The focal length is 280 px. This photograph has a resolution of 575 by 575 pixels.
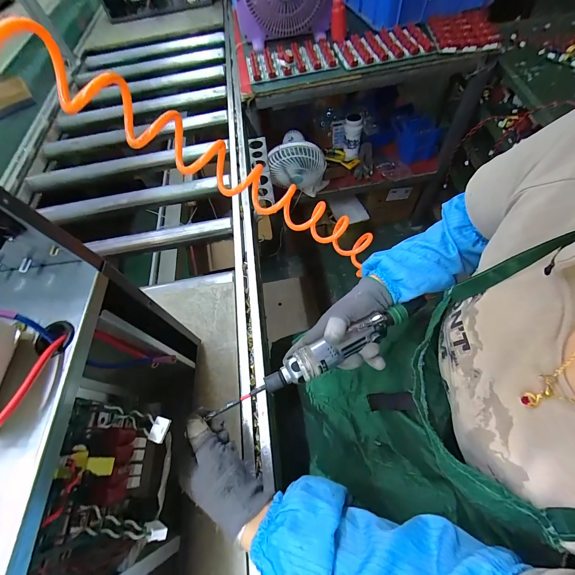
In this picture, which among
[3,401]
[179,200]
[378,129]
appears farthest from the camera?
[378,129]

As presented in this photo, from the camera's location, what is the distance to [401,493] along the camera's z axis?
358 mm

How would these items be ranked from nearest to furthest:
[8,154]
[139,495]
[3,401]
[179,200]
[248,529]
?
[3,401] → [248,529] → [139,495] → [179,200] → [8,154]

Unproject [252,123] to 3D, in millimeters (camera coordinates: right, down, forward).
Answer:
(-108, -512, 862)

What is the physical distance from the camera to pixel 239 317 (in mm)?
491

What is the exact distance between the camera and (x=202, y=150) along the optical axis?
0.764m

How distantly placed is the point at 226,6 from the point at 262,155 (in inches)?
39.36

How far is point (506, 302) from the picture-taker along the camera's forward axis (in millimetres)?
226

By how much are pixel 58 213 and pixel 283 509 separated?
31.61 inches

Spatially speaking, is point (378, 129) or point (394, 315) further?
point (378, 129)

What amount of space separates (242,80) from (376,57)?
40.4cm

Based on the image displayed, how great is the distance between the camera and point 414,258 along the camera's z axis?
1.261 feet

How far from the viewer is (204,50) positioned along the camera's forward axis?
3.308 ft

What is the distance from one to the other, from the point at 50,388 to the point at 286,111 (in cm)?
119.2

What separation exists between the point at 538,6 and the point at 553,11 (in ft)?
0.416

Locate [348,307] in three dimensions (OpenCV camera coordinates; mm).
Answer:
(82, 27, 374)

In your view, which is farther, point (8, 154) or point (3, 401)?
point (8, 154)

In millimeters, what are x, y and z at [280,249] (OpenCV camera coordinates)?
(-34, -182, 1320)

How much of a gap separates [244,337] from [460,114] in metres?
1.023

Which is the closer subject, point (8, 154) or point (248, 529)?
point (248, 529)

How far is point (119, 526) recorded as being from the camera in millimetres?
241

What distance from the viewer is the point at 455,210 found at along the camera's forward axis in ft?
1.203

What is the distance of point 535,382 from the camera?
196 mm
